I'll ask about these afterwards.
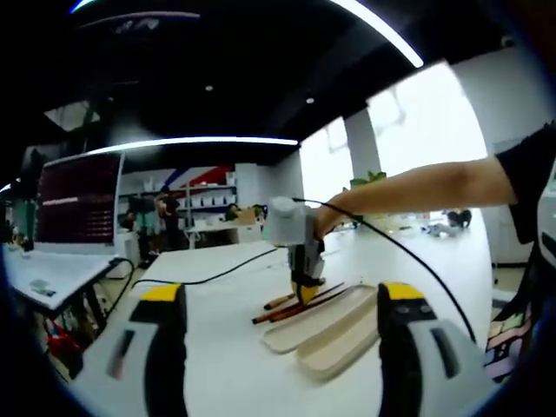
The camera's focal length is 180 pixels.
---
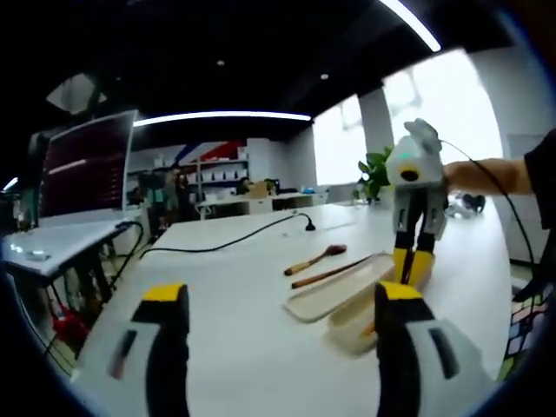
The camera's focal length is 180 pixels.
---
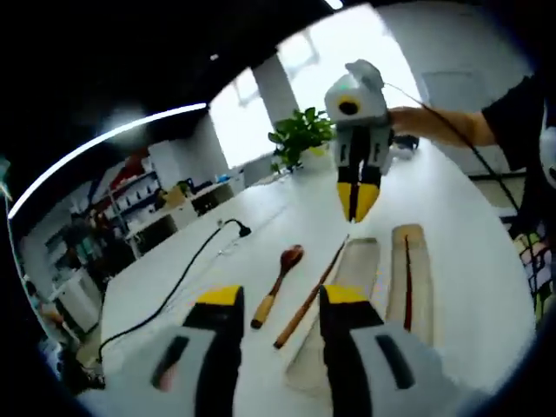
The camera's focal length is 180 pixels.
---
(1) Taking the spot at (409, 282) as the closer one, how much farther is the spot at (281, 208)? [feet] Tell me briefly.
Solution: Roughly 1.4 feet.
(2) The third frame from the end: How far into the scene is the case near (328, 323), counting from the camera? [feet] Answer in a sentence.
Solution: I'd say 0.8 feet.
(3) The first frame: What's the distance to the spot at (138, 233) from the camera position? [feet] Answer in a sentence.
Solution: The camera is 9.1 feet from the spot at (138, 233).
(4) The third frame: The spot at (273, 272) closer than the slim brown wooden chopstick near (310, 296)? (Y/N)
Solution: N
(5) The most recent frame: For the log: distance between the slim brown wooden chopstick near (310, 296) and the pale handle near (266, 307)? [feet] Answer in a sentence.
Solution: The distance is about 0.2 feet.
